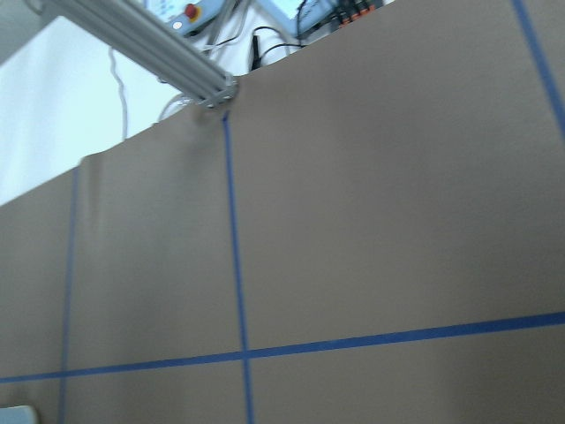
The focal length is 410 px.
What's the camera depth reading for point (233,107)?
Approximately 24.5 inches
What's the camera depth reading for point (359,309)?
Approximately 17.4 inches
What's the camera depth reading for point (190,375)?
Approximately 21.5 inches
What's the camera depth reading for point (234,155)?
Approximately 23.6 inches
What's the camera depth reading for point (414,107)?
Approximately 18.3 inches
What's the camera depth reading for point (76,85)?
Approximately 44.8 inches
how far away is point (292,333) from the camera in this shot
Approximately 18.9 inches
